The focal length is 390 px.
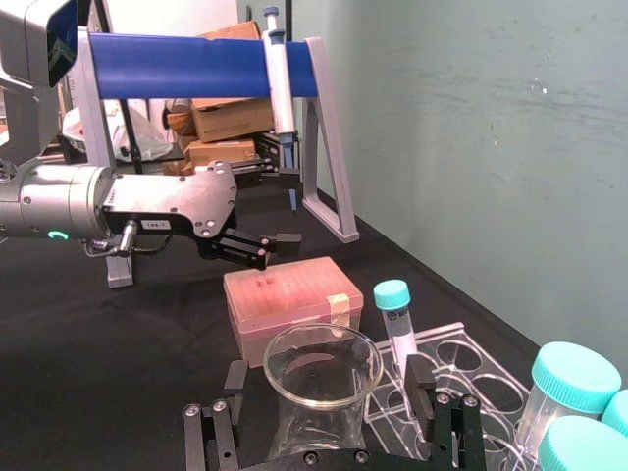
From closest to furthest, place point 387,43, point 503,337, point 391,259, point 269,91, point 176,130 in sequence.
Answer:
1. point 503,337
2. point 269,91
3. point 391,259
4. point 387,43
5. point 176,130

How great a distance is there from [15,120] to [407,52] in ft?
3.16

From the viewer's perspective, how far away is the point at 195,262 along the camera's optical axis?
1.660ft

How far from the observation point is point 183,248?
539mm

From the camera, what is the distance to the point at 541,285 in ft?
2.51

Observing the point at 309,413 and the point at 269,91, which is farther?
the point at 269,91

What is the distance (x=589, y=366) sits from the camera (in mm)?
181

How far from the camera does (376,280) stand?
0.48 metres

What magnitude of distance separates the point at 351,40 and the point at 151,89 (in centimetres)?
96.5

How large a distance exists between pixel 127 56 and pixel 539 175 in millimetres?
707

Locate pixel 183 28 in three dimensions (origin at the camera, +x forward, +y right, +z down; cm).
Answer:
(229.2, -77.4, -124.3)

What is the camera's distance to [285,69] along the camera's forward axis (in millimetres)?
455

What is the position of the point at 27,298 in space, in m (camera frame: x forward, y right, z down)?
(0.428, -0.318, 0.070)

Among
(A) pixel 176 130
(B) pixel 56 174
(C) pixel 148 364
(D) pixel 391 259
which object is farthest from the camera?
(A) pixel 176 130

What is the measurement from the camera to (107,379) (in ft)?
1.07

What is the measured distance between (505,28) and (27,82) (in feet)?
2.65

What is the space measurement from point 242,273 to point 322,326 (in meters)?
0.23

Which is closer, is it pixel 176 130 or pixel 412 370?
pixel 412 370

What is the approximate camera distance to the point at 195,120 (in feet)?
5.80

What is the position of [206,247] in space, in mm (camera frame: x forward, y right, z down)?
(281, -77, 8)

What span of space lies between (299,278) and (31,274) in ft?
1.15

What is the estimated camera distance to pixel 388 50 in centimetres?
106.6

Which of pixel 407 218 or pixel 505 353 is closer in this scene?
pixel 505 353
